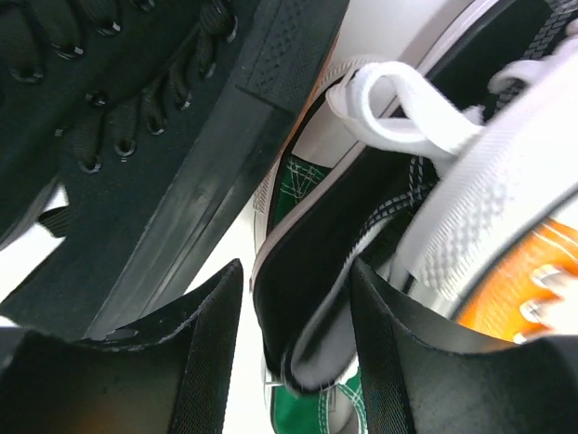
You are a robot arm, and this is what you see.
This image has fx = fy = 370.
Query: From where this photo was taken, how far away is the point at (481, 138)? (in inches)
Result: 3.8
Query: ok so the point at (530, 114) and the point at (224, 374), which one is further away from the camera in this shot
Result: point at (224, 374)
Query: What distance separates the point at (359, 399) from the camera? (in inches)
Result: 7.9
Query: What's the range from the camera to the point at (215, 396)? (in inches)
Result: 3.9
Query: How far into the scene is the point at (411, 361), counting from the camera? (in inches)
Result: 2.5
